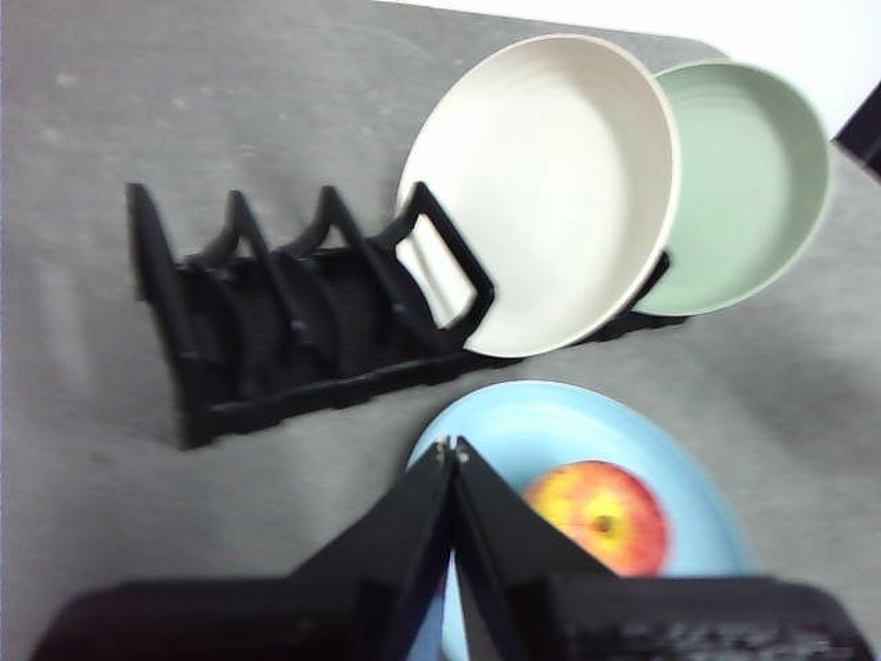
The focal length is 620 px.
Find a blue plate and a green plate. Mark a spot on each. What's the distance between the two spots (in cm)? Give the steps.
Blue plate: pixel (530, 427), depth ≈ 39.6 cm
Green plate: pixel (753, 193), depth ≈ 46.6 cm
Difference across the image ≈ 23.8 cm
Depth difference = 46.6 - 39.6 = 7.0 cm
Straight-line distance = sqrt(difference across the image^2 + depth difference^2) = sqrt(23.8^2 + 7.0^2) = 24.8 cm
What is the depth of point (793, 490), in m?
0.439
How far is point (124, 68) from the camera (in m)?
0.527
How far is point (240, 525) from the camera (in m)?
0.311
